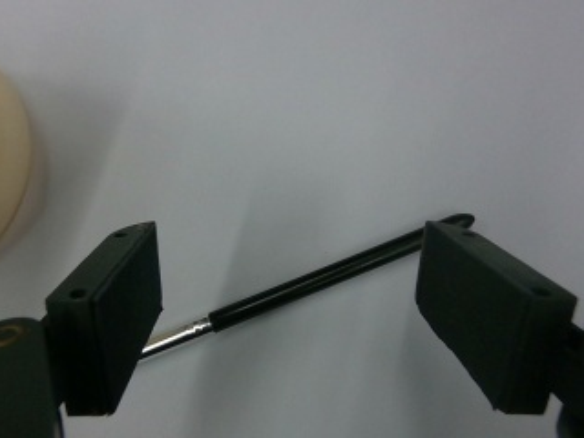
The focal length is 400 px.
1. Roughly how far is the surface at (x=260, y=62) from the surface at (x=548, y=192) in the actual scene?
12.2 centimetres
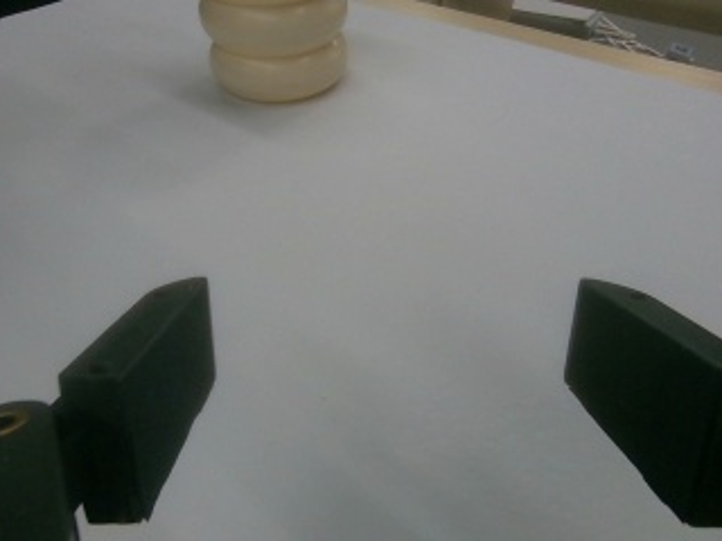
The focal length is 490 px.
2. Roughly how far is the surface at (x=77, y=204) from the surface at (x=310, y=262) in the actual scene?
14.1 centimetres
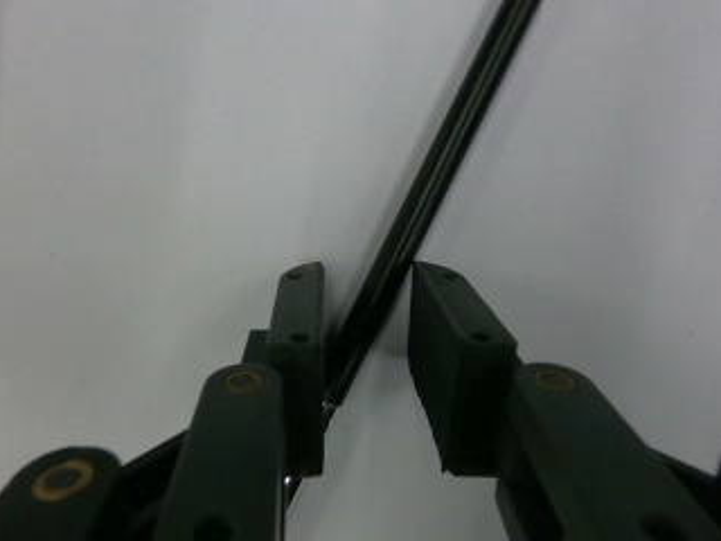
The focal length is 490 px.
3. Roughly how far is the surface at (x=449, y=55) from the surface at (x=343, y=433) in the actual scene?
8.5 centimetres
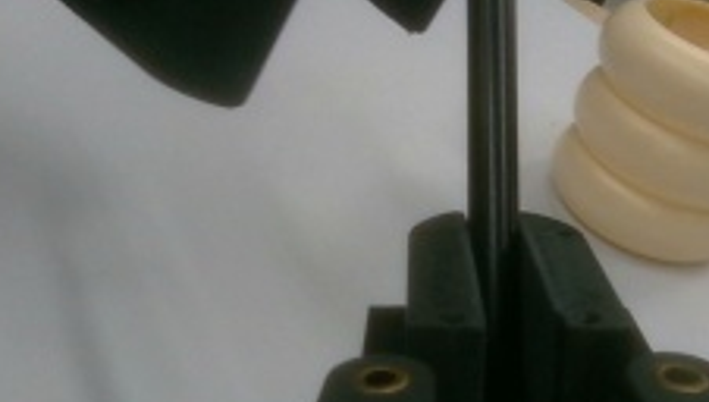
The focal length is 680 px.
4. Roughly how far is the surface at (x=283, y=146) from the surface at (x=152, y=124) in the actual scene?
6.0 centimetres
